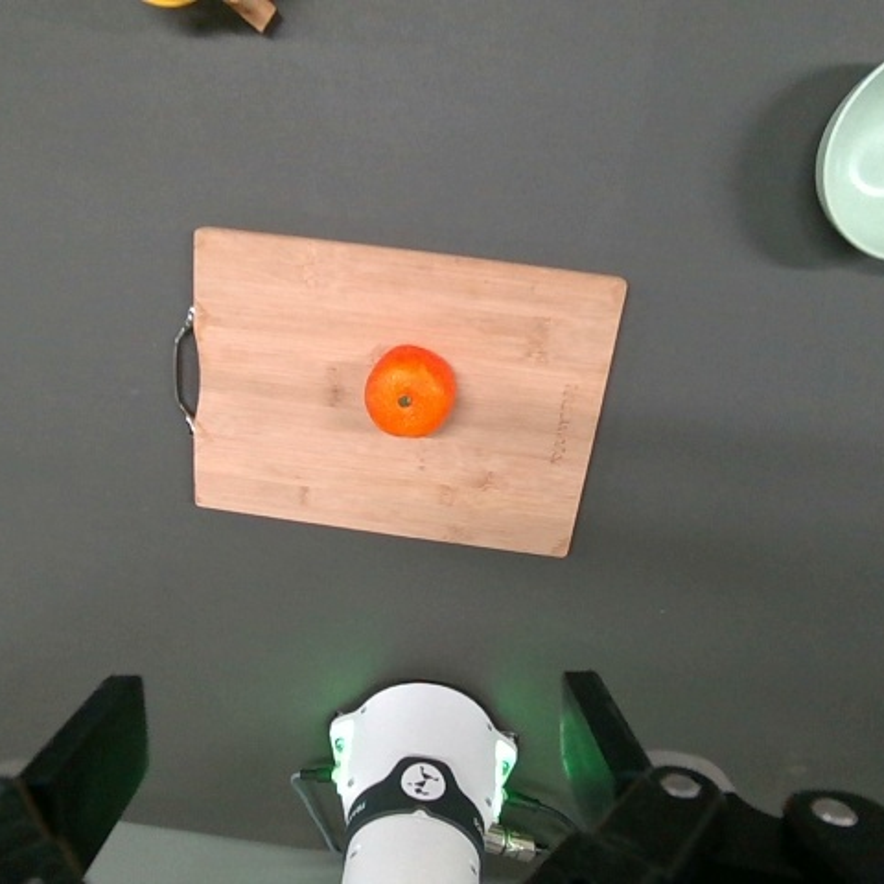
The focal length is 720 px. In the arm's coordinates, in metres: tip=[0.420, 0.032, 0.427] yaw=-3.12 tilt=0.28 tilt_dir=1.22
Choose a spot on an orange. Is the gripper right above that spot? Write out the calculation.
Orange: at (409, 391)
Spot straight below the gripper: (442, 346)
Error right in the image ≈ -0.020 m
Error up in the image ≈ -0.021 m
Image right, in the arm's axes = (cos(yaw), sin(yaw)) = (cos(-3.12), sin(-3.12)) = (-1.000, -0.022)
Image up, in the arm's axes = (-sin(yaw), cos(yaw)) = (0.022, -1.000)
Move = error right × image right + error up × image up = -0.020 × (-1.000, -0.022) + (-0.021) × (0.022, -1.000) = (0.020, 0.021) m
New position = tip + move = (0.420, 0.032) + (0.020, 0.021) = (0.440, 0.053) m
Distance to move = √(0.020² + 0.021²) = 0.029 m
Lined up (within 0.02 m)? 0.029 ≥ 0.02, so no
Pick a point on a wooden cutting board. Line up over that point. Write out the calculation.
Wooden cutting board: at (295, 314)
Spot straight below the gripper: (442, 346)
Error right in the image ≈ -0.115 m
Error up in the image ≈ 0.026 m
Image right, in the arm's axes = (cos(yaw), sin(yaw)) = (cos(-3.12), sin(-3.12)) = (-1.000, -0.022)
Image up, in the arm's axes = (-sin(yaw), cos(yaw)) = (0.022, -1.000)
Move = error right × image right + error up × image up = -0.115 × (-1.000, -0.022) + 0.026 × (0.022, -1.000) = (0.116, -0.023) m
New position = tip + move = (0.420, 0.032) + (0.116, -0.023) = (0.536, 0.009) m
Distance to move = √(0.116² + (-0.023)²) = 0.118 m
Lined up before moving (within 0.02 m)? 0.118 ≥ 0.02, so no
